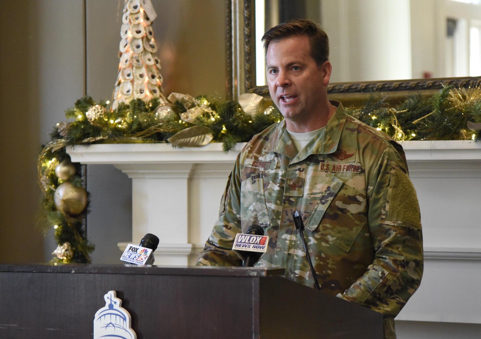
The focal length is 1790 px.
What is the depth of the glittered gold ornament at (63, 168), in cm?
597.3
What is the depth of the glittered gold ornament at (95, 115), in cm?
584.3
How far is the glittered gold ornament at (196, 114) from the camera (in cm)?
581.5
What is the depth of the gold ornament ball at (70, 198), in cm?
592.7
